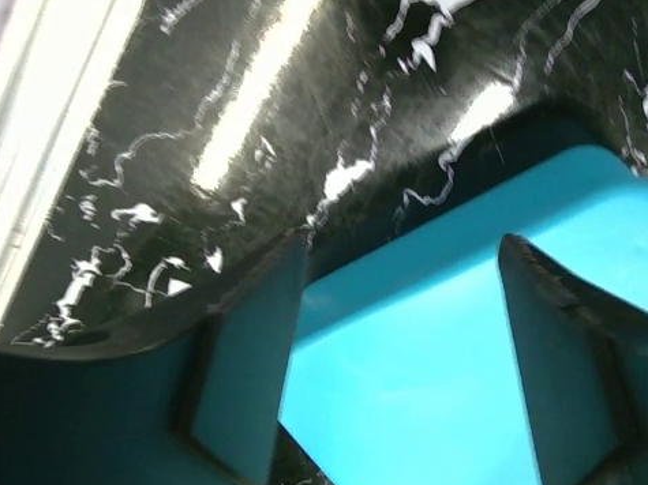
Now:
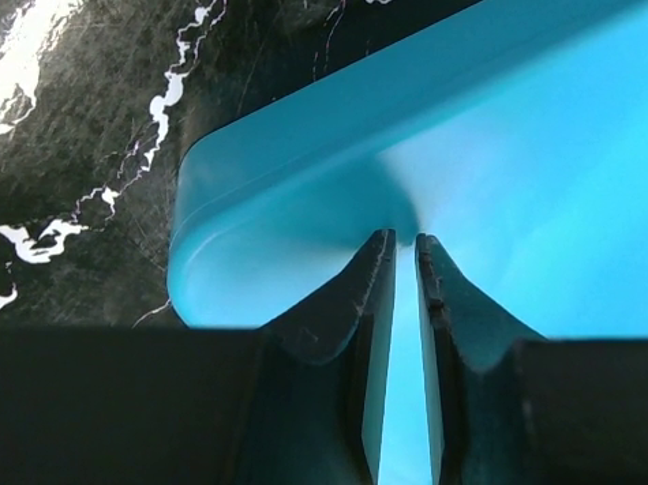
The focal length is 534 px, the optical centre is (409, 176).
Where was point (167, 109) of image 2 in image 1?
hidden
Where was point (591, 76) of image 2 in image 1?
hidden
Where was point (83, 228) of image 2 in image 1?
hidden
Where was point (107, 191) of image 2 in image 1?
hidden
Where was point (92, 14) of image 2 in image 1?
[248, 224]
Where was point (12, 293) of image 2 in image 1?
hidden
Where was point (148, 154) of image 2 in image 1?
hidden
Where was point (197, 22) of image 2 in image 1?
[309, 224]
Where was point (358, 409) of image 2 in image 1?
on the gripper
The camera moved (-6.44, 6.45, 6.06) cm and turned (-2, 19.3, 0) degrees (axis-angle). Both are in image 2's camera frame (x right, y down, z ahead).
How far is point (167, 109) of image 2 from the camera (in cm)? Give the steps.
Match in image 1: hidden, so can't triangulate
Depth by eye ~ 17.8 cm
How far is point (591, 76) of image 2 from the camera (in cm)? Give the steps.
Match in image 1: hidden, so can't triangulate
Depth by eye ~ 14.7 cm
